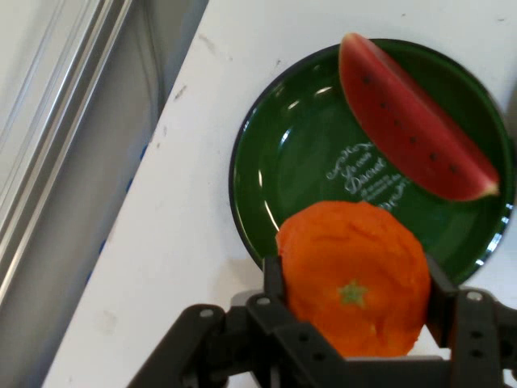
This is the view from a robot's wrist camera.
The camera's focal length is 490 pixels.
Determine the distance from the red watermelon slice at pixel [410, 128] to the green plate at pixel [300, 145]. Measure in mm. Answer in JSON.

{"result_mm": 112}

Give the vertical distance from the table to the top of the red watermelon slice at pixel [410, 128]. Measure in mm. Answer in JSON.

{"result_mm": 75}

